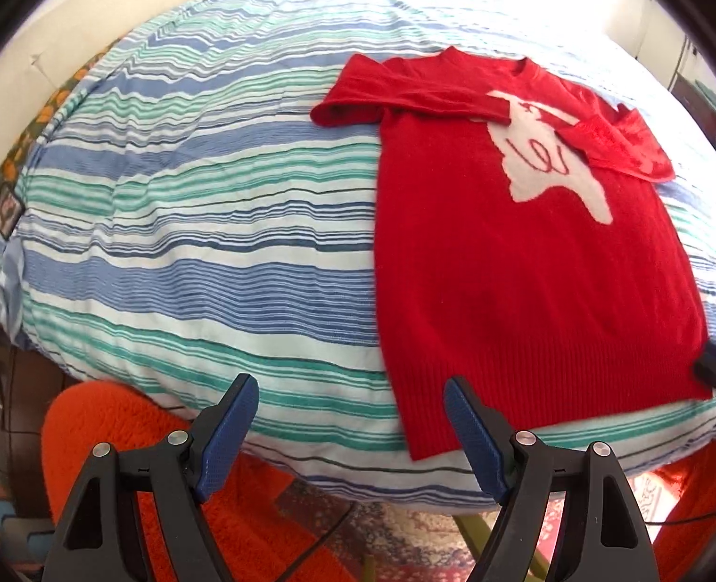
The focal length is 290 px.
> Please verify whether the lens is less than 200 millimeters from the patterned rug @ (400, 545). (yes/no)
No.
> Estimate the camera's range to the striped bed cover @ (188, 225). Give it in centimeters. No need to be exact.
About 24 centimeters.
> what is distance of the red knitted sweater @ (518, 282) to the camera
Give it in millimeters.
About 177 millimeters.
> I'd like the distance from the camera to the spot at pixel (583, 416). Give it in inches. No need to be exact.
About 5 inches.
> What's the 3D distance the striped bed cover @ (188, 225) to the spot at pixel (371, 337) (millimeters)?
About 203 millimeters.
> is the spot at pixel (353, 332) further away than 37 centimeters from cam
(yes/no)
No.
